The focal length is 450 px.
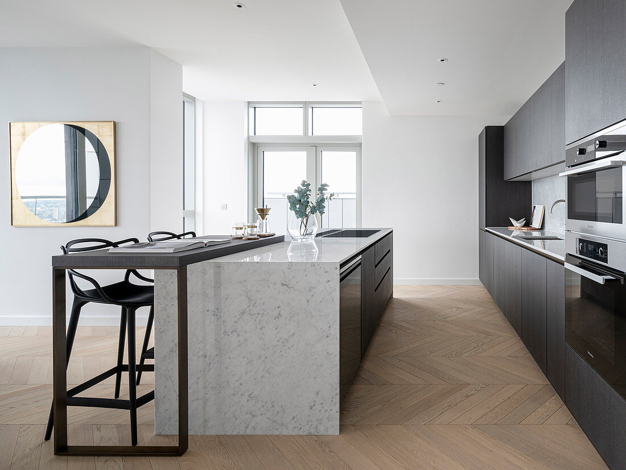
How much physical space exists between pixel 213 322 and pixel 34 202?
128 inches

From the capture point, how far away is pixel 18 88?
433cm

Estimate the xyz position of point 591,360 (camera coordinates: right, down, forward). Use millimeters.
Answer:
(1164, 526, 1904)

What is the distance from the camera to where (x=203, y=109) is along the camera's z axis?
6848 millimetres

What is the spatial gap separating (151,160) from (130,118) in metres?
0.44

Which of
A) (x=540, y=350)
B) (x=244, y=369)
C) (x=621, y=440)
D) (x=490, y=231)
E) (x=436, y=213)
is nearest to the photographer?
(x=621, y=440)

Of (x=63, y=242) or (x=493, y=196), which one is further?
(x=493, y=196)

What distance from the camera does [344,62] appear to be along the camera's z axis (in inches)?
194

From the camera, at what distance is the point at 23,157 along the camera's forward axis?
14.2 ft

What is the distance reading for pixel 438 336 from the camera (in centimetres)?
382

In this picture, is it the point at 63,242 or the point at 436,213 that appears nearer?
the point at 63,242

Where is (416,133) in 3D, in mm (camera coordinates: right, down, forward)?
(1519, -1481, 6652)

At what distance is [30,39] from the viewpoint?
417cm

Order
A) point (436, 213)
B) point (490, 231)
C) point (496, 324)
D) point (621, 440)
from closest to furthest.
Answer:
point (621, 440) → point (496, 324) → point (490, 231) → point (436, 213)

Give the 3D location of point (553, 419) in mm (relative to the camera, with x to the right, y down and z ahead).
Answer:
(1189, 912, 2250)

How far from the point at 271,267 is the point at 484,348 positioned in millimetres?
2201

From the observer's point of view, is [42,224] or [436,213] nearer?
[42,224]

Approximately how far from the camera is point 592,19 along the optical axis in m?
1.90

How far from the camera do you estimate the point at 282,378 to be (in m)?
2.06

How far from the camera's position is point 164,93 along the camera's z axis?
184 inches

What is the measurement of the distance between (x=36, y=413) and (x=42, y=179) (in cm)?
272

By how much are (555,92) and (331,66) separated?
2.49 meters

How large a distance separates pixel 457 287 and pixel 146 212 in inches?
169
